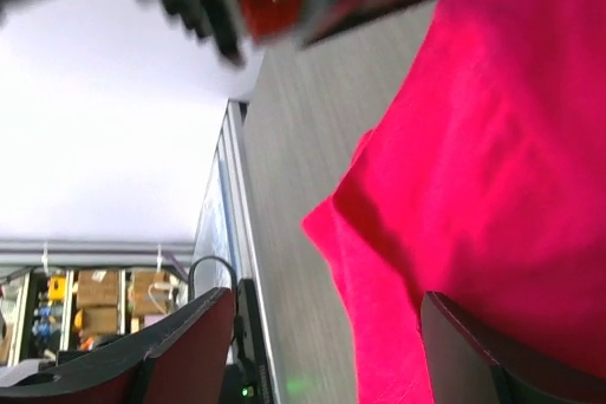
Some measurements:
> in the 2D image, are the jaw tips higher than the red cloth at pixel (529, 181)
no
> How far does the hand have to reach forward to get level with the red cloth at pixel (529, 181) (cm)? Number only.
0.8
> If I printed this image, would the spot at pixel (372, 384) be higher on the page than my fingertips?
no
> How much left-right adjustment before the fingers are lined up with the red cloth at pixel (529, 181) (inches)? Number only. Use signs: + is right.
2.1
